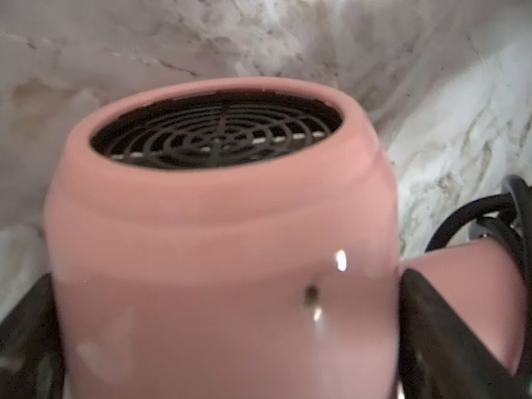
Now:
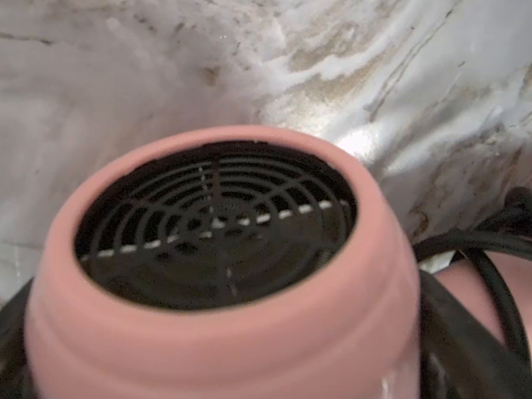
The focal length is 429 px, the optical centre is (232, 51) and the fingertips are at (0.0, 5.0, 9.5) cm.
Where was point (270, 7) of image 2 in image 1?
[332, 68]
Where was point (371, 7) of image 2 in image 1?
[387, 77]
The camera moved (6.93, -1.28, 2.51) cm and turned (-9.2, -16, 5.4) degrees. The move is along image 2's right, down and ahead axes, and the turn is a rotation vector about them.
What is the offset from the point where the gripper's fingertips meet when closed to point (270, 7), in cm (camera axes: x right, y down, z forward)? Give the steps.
Same point in image 1: (332, 68)
Lens distortion: small
Corrected for the turn = (332, 68) rotated by (9.2, 16, -5.4) degrees = (471, -20)
Shift in x = 471 - 270 = 201 px
Pixels from centre = 471 - 232 = 239 px
Depth = (focal length · move right - pixels from centre · move ahead) / shift = (429 · 6.93 - 239 · 2.51) / 201 = (2972.97 - 599.89) / 201 = 2373.08 / 201 = 11.8 cm
Right of the camera = (x - centre x) · depth / focal length = (270 - 232) · 11.8 / 429 = 1.0 cm
Down from the camera = (y - centre y) · depth / focal length = (7 - 51) · 11.8 / 429 = -1.2 cm
From the fingertips = (right, down, depth) - fingertips = (1.0, -1.2, 11.8) - (0.0, 5.0, 9.5) = (1.0, -6.2, 2.3) cm
Between the fingers? no
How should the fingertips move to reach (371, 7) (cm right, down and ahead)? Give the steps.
Same point in image 1: (387, 77)
Lens distortion: small
Corrected for the turn = (387, 77) rotated by (9.2, 16, -5.4) degrees = (542, -17)
Shift in x = 542 - 371 = 171 px
Pixels from centre = 542 - 232 = 310 px
Depth = (focal length · move right - pixels from centre · move ahead) / shift = (429 · 6.93 - 310 · 2.51) / 171 = (2972.97 - 778.1) / 171 = 2194.87 / 171 = 12.8 cm
Right of the camera = (x - centre x) · depth / focal length = (371 - 232) · 12.8 / 429 = 4.1 cm
Down from the camera = (y - centre y) · depth / focal length = (7 - 51) · 12.8 / 429 = -1.3 cm
From the fingertips = (right, down, depth) - fingertips = (4.1, -1.3, 12.8) - (0.0, 5.0, 9.5) = (4.1, -6.3, 3.3) cm
Between the fingers? no
